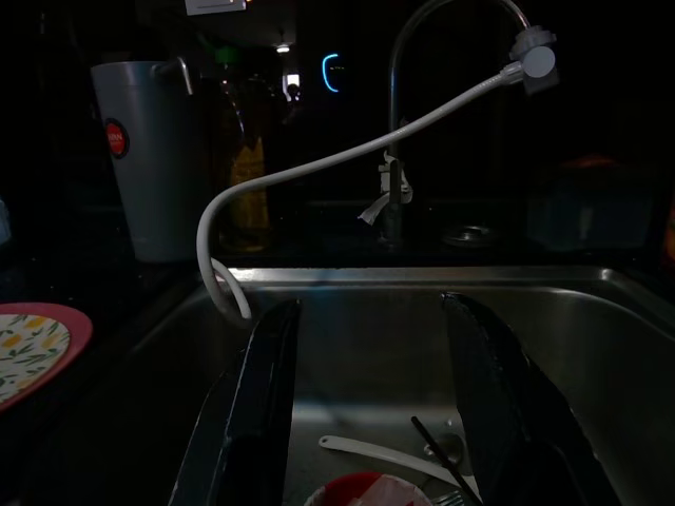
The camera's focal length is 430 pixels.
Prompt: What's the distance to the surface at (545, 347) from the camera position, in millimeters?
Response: Looks like 544 millimeters.

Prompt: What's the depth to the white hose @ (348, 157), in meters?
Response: Its depth is about 0.493 meters.

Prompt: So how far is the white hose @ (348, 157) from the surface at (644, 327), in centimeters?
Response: My estimate is 36.6 centimeters.

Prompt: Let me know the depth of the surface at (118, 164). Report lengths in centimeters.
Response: About 52.8 centimeters from the camera.

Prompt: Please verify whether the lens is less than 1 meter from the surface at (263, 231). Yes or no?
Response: yes

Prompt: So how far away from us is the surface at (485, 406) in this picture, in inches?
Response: I'd say 3.1 inches.

